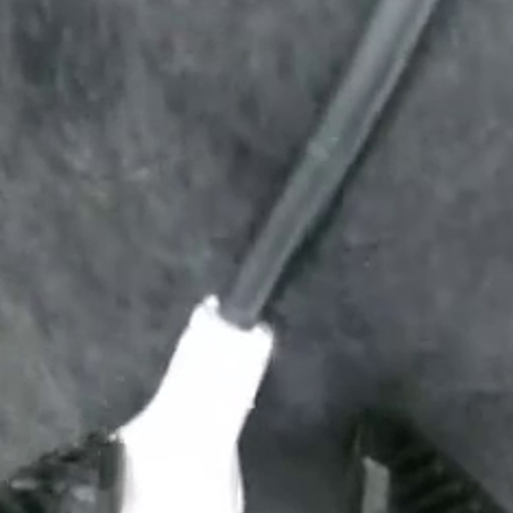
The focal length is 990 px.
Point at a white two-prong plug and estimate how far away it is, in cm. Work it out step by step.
Position in the image: (182, 490)
Endpoints: (123, 473), (242, 492)
Apparent span = sqrt((242 - 123)**2 + (492 - 473)**2) = 121 px
Physical span ~ 1.5 cm
Distance = focal length * physical span / apparent span = 990 * 1.5 / 121 = 12.3 cm
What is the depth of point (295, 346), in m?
0.106
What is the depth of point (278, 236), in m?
0.098
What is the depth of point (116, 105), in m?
0.092
